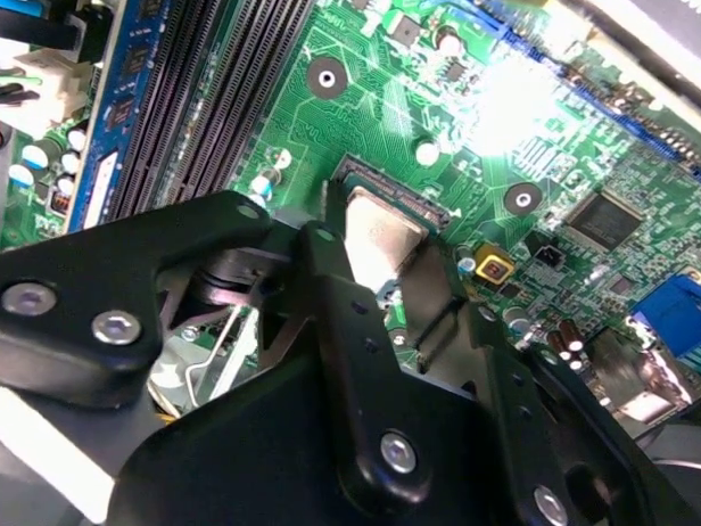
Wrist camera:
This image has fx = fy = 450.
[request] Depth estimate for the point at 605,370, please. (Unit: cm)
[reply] Somewhere near 17.1 cm.
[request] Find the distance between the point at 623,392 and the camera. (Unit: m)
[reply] 0.160 m or so.
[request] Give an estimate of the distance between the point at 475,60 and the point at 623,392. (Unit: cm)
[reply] Approximately 12.5 cm.
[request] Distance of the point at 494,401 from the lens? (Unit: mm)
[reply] Looks like 87 mm.
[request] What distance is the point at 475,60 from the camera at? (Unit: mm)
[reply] It's 128 mm away.
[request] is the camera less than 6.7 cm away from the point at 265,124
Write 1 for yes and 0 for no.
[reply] 0
